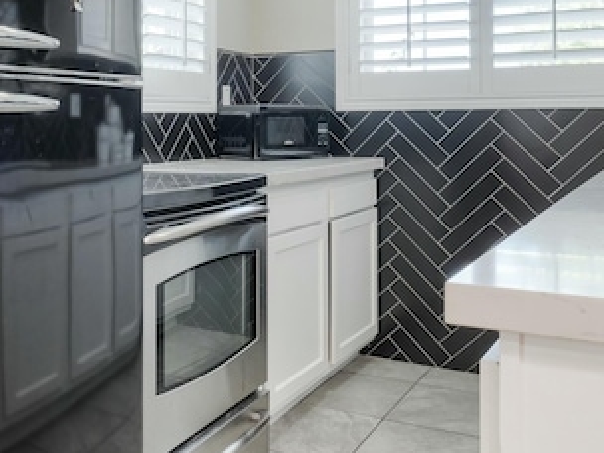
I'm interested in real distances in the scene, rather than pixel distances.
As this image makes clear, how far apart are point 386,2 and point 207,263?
1938 mm

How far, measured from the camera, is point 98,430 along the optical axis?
1660 mm

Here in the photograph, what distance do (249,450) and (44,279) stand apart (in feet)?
3.81

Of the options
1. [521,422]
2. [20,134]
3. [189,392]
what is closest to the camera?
[521,422]

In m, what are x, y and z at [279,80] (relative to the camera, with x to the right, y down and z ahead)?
(-0.12, -0.76, 3.75)

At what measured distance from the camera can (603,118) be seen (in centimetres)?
321

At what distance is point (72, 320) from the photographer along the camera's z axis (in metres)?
1.55

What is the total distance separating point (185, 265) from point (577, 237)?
115 centimetres

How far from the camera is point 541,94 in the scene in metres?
3.27

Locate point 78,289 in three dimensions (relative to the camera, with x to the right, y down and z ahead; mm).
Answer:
(-485, 136, 1555)

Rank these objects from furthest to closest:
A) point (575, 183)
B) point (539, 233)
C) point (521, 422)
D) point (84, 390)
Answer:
point (575, 183) > point (84, 390) > point (539, 233) > point (521, 422)

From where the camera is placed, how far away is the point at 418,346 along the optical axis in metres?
3.61

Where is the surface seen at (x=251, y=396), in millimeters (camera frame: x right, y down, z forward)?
(-171, 542, 2414)

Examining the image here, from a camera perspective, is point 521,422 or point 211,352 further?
point 211,352

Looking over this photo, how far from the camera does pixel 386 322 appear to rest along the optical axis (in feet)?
12.0

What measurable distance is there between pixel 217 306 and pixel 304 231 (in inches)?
27.5

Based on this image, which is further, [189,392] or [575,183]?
[575,183]

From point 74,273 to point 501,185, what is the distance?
2.32 meters

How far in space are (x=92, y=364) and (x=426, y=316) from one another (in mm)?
2210

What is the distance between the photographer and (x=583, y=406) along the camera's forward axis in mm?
760

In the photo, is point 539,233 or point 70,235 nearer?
point 539,233

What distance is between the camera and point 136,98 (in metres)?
1.69

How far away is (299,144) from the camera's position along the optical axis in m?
3.38
